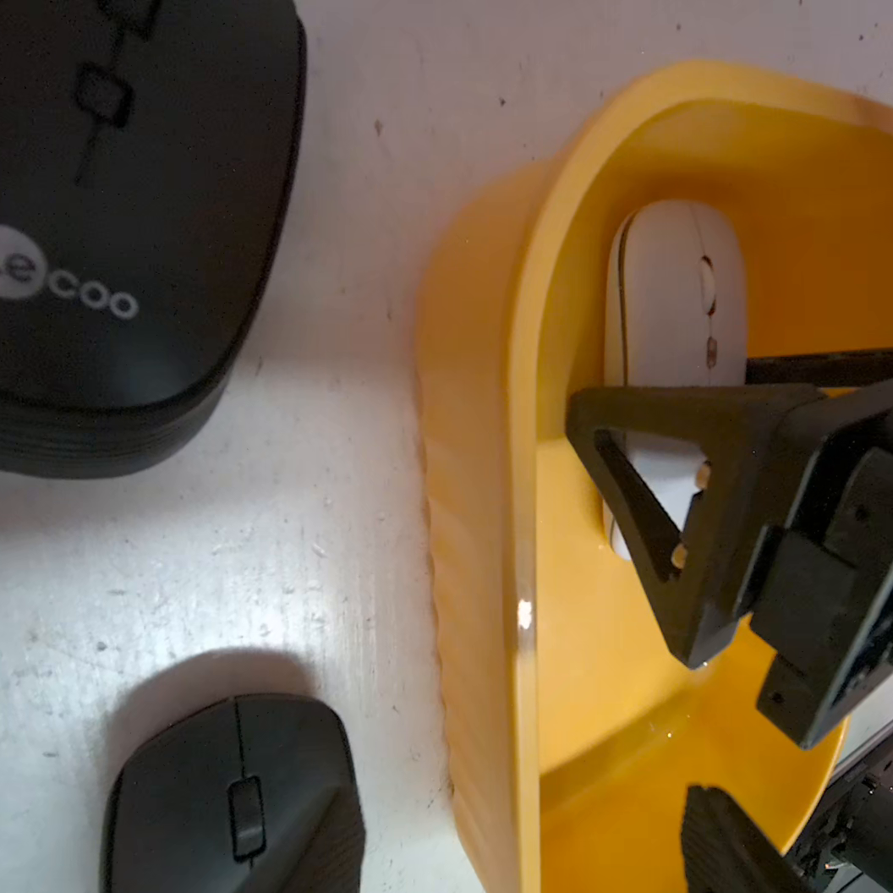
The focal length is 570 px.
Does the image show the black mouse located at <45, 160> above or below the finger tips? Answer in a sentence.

In the image, the black mouse located at <45, 160> is above the finger tips.

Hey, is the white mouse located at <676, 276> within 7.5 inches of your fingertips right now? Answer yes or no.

Yes.

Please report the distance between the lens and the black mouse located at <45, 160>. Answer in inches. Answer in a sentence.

It's about 3.2 inches away.

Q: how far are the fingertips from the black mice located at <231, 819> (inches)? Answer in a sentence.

I'd put it at 3.0 inches.

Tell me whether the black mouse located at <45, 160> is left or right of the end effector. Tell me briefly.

Confirmed: left.

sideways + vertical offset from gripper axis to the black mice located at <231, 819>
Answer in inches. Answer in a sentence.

It's 2.6 inches left and 1.3 inches down.

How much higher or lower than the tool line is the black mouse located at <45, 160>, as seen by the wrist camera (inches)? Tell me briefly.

About 3.6 inches up.

